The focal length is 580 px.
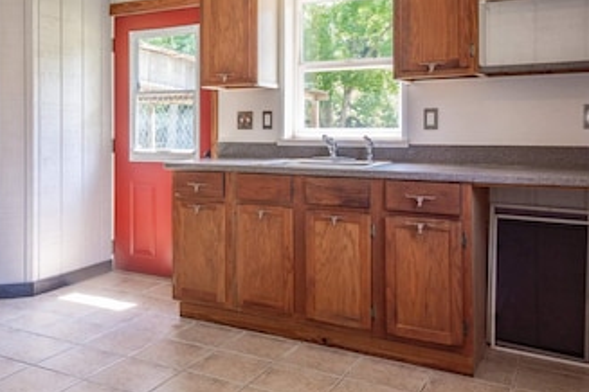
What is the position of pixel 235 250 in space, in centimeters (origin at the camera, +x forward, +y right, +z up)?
(329, -34, -30)

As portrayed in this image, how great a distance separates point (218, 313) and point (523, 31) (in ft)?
7.24

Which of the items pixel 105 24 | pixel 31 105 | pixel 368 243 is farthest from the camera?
pixel 105 24

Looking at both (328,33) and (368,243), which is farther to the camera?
(328,33)

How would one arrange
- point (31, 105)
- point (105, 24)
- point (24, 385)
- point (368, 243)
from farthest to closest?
1. point (105, 24)
2. point (31, 105)
3. point (368, 243)
4. point (24, 385)

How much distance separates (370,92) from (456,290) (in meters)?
1.31

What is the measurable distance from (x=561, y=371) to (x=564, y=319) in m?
0.25

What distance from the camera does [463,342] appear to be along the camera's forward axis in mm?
2894

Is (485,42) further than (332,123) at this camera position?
No

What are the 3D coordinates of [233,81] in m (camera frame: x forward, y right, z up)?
(3.51, -0.38, 0.70)

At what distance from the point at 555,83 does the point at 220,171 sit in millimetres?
1766

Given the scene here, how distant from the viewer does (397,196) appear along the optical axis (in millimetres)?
2917

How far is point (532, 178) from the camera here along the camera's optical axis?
2.70 metres

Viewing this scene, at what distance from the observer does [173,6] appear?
4.15 metres

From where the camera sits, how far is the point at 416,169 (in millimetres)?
2996

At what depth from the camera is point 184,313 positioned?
3497 mm

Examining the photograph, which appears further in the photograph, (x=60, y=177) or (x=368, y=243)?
(x=60, y=177)

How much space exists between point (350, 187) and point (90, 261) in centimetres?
229

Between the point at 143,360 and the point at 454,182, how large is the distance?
1.68 meters

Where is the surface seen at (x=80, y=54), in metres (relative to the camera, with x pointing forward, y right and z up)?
(4.03, -1.58, 1.04)

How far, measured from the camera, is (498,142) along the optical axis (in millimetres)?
3317

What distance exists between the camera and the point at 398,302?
297 cm

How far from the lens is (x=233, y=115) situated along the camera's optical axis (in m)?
3.95
